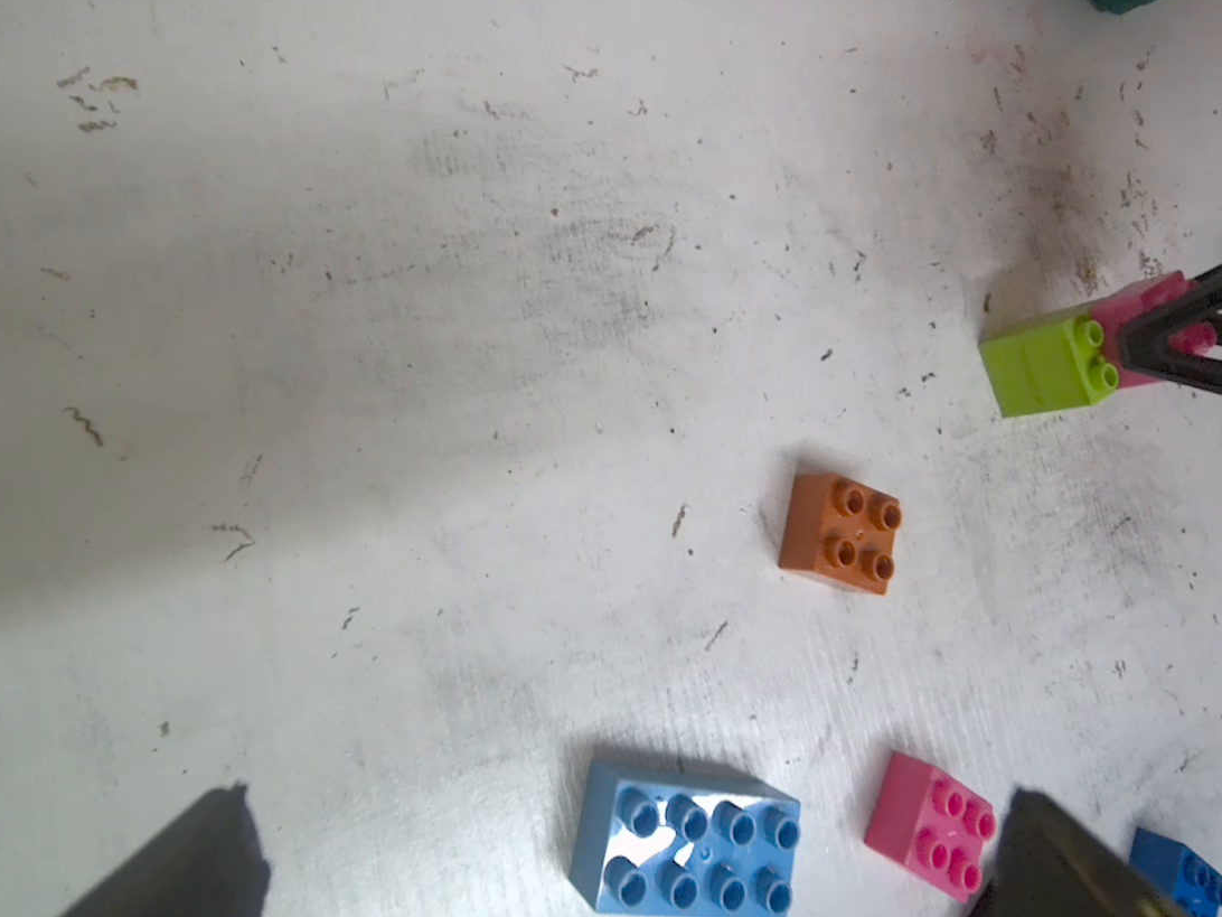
When handing tools across in bottom-to-top image order, which of the orange brick at pixel (844, 522) or the pink lego brick at pixel (933, 824) passes over last? -> the orange brick
Tracing a straight line with your finger from the orange brick at pixel (844, 522) toward the lime green brick at pixel (1052, 372), do you move left or right? -> right
Moving rightward in the image from the lime green brick at pixel (1052, 372), is the gripper heading away from or toward the orange brick at pixel (844, 522)? -> away from
